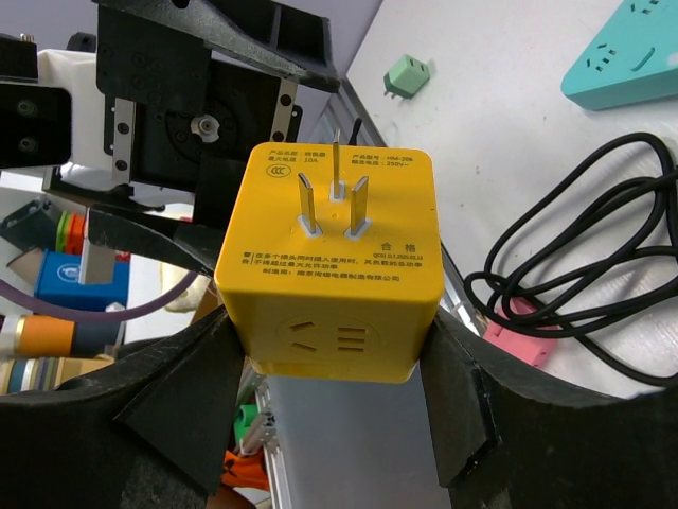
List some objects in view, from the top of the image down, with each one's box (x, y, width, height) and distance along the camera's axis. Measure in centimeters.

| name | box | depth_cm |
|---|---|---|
| teal power strip | [561, 0, 117, 110] | 28.3 |
| green plug adapter | [383, 54, 47, 45] | 52.7 |
| black coiled cable | [464, 133, 214, 254] | 36.2 |

